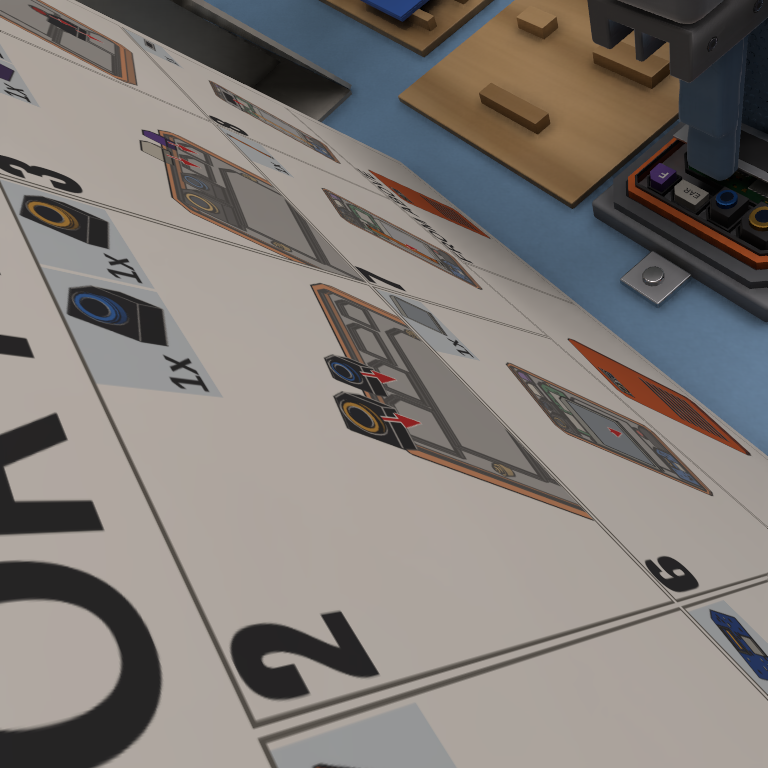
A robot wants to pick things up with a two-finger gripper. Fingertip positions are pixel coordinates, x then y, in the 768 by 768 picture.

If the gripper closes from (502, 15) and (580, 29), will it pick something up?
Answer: Yes

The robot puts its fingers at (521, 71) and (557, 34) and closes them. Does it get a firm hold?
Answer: No

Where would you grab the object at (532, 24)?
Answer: [[517, 43], [558, 6]]

